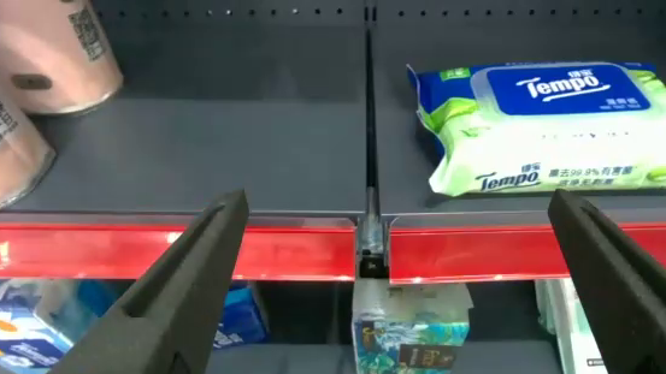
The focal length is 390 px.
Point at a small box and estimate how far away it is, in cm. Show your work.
Pixel: (411, 318)
Opposite edges: (351, 327), (467, 333)
Apparent size = √((467 − 351)² + (333 − 327)²) = 116 px
Real size ≈ 13.9 cm
Depth = focal length × real size ÷ apparent size = 390 × 13.9 ÷ 116 = 46.7 cm
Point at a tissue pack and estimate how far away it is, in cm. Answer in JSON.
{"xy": [575, 125], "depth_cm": 25.5}
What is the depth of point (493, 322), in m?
0.662
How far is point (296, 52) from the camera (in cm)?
42.0
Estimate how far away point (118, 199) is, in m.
0.269
